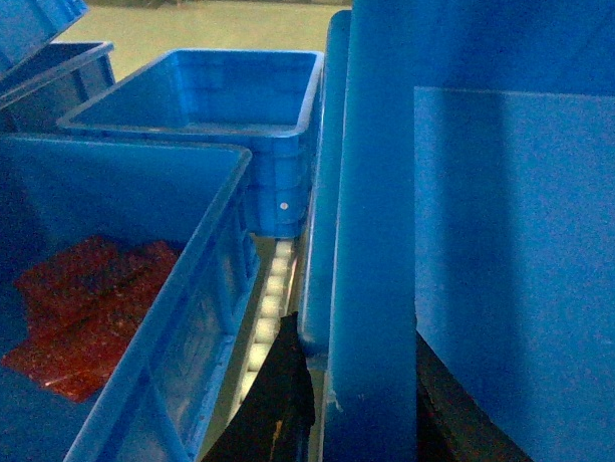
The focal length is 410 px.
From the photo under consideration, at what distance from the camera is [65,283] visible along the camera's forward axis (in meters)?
0.468

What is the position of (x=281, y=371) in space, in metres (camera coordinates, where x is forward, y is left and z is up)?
(0.078, 0.005, -0.027)

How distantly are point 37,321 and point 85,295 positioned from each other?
0.174ft

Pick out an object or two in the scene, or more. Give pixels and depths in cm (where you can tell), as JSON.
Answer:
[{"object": "roller lanes", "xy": [275, 302], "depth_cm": 51.3}, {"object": "pale greenish smooth floor", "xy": [216, 24]}]

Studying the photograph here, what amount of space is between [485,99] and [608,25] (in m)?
0.081

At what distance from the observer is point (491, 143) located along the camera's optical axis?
27.2 cm

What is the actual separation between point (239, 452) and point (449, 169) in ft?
0.785

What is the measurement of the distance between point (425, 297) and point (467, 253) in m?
0.037

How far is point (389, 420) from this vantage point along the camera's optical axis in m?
0.064

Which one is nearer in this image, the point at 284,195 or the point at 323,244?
the point at 323,244

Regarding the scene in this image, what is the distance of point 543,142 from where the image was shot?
0.890 feet

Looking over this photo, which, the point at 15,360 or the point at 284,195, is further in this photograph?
the point at 284,195

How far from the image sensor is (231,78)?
852 mm

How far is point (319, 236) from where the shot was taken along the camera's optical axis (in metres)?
0.096

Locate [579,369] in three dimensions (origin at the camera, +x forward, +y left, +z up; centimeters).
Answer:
(21.7, -15.0, -7.6)

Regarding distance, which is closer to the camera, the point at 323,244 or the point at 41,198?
the point at 323,244

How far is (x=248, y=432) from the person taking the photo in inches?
2.59

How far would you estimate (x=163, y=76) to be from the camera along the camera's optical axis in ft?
2.533
